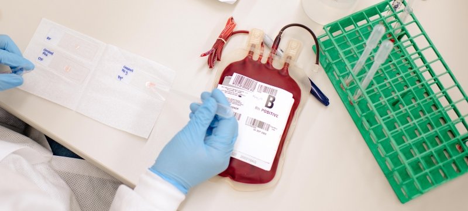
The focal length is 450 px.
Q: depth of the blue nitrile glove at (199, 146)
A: 0.559 m.
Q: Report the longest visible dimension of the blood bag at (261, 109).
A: 0.206 m.
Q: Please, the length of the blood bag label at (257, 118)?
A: 0.117 m.
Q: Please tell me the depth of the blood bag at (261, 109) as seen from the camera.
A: 0.587 m.
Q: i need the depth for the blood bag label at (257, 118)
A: 0.584 m.
